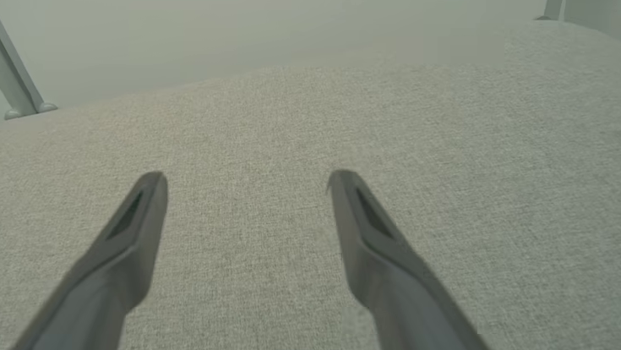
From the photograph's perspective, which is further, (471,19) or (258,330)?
(471,19)

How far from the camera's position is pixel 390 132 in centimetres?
31.1

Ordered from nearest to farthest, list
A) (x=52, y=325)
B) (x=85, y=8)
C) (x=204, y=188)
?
(x=52, y=325)
(x=204, y=188)
(x=85, y=8)

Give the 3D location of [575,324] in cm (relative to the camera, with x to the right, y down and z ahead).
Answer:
(11.1, 6.3, 20.0)

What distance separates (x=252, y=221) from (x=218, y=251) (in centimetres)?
2.8

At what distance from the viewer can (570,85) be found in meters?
0.345

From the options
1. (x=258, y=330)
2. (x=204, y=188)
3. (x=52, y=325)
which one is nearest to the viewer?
(x=52, y=325)

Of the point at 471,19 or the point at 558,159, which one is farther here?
the point at 471,19

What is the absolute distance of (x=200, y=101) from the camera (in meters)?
0.381

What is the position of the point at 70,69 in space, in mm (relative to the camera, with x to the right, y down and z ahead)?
(-428, -188, 680)

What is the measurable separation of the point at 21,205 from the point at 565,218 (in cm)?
34.1

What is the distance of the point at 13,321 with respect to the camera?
0.680ft

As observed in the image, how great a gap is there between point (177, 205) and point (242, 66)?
51.0cm

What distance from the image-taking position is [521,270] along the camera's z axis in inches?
8.68

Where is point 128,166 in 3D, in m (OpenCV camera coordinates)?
(-0.138, -0.006, 0.302)

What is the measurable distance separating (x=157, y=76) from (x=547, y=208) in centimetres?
64.3

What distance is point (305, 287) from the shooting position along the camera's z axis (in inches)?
8.55

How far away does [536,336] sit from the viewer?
19.8 centimetres

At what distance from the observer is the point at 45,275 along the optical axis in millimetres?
227

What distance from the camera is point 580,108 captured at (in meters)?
0.317

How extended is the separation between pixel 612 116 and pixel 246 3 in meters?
0.520

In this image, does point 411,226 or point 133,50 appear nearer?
point 411,226
